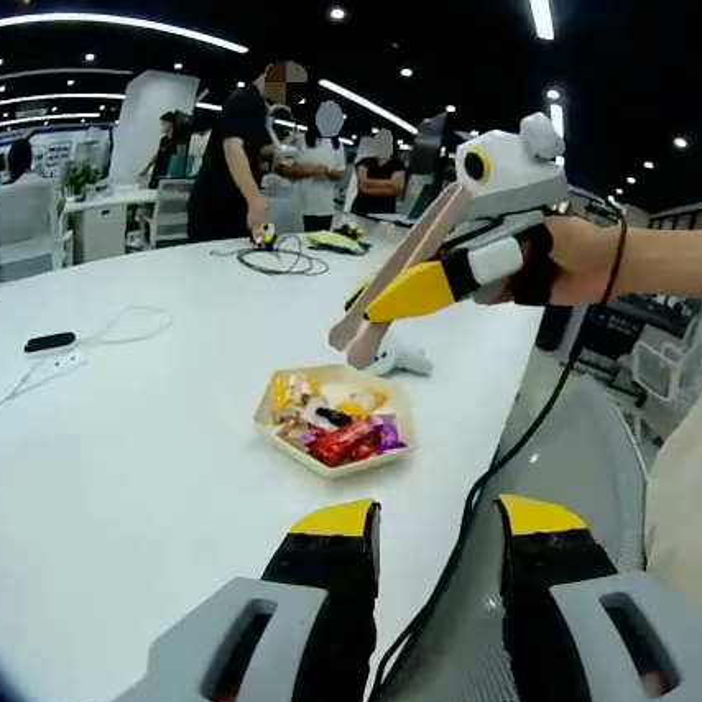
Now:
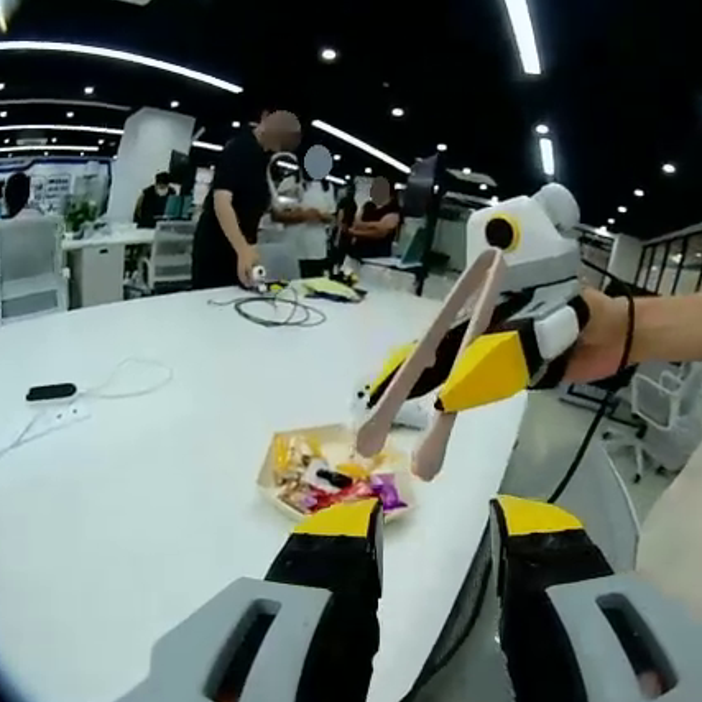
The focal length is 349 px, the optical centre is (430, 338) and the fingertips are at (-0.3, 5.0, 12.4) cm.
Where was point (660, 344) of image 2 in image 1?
[653, 276]
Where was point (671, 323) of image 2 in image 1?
[668, 256]
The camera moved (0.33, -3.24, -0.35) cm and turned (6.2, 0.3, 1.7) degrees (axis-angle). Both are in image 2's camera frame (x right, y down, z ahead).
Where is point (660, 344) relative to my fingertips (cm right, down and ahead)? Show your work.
In image 1: (653, 276)
Lens distortion: too large to triangulate
Estimated depth ≈ 24.6 cm
Right of the camera ≈ 19.2 cm
Down from the camera ≈ 0.5 cm
Offset = (right, down, depth) − fingertips = (19.2, 0.5, 24.6) − (-0.3, 5.0, 12.4) = (19.5, -4.5, 12.2) cm
If I closed now, would that point be between the fingertips? no
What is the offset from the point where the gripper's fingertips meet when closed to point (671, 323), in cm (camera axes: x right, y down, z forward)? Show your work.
In image 1: (668, 256)
Lens distortion: too large to triangulate
Estimated depth ≈ 24.2 cm
Right of the camera ≈ 20.2 cm
Down from the camera ≈ -1.3 cm
Offset = (right, down, depth) − fingertips = (20.2, -1.3, 24.2) − (-0.3, 5.0, 12.4) = (20.5, -6.3, 11.8) cm
If I closed now, would that point be between the fingertips? no
